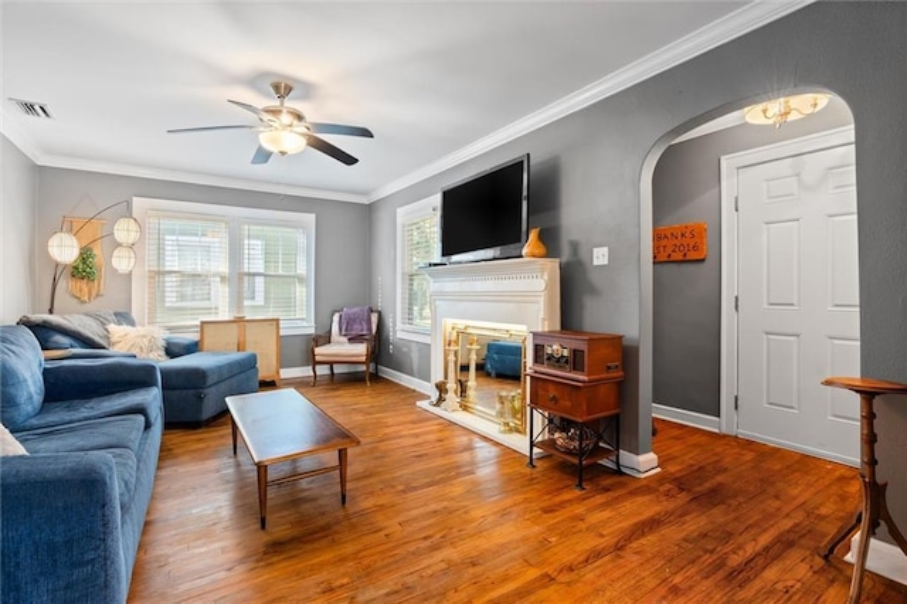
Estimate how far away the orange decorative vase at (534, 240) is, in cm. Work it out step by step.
Endpoints: (534, 227), (534, 258)
Real span ≈ 22.5 cm
Apparent span = 258 - 227 = 31 px
Focal length ≈ 430 px
Depth = focal length · real span / apparent span = 430 · 22.5 / 31 = 312.1 cm
